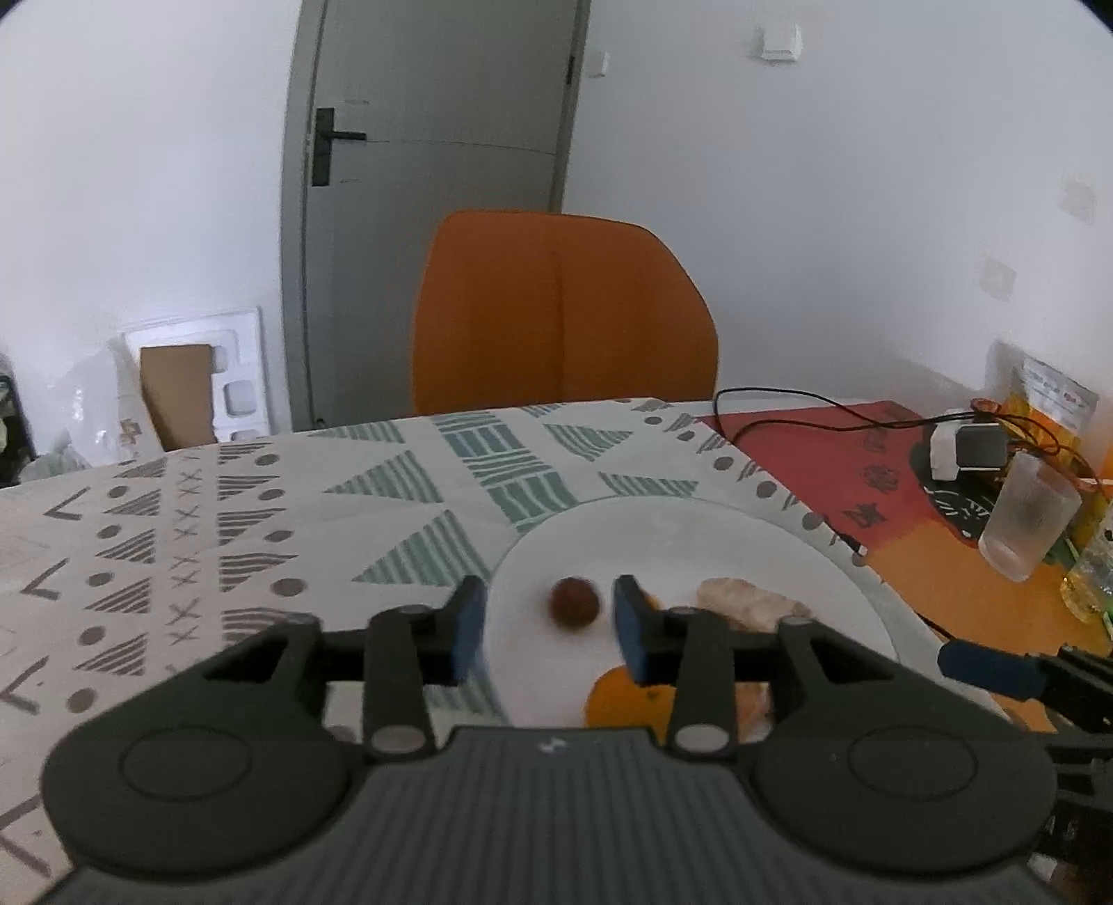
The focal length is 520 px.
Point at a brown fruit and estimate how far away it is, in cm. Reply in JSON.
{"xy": [574, 603], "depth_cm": 24.2}
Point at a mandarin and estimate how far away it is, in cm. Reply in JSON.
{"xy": [623, 700], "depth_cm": 18.4}
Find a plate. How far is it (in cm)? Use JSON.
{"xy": [696, 537], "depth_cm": 29.3}
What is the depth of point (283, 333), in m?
1.37
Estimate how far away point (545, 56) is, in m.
1.26
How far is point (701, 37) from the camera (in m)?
0.88
